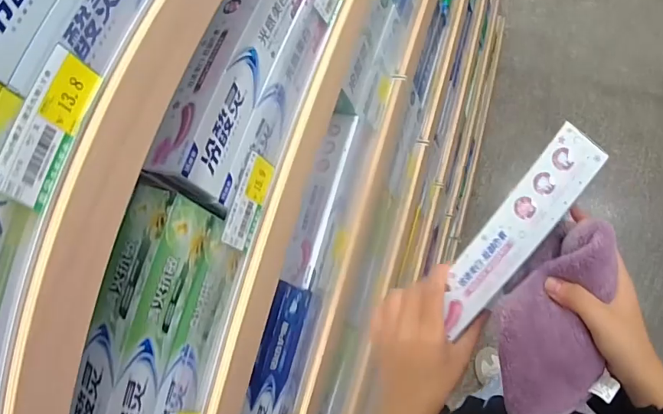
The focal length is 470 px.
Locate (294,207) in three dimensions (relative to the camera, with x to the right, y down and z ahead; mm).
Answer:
(-34, 1, 435)

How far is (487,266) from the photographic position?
36.3cm

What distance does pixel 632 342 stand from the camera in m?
0.295

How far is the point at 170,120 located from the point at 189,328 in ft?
0.537

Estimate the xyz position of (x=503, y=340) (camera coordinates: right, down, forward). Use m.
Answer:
(0.128, 0.100, 0.326)

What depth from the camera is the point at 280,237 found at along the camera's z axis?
42.2 cm

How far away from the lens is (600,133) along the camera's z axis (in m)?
1.423

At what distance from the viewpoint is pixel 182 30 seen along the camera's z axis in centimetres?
26.8

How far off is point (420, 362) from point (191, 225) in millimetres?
207

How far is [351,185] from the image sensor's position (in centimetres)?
58.6

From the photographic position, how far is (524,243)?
0.347 m

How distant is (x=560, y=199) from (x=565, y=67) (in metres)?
1.477

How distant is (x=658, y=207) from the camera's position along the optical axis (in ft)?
4.456

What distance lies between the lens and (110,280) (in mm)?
308

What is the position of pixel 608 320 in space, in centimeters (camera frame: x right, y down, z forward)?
(21.0, 8.5, 30.5)

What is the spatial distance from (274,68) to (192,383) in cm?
28.0
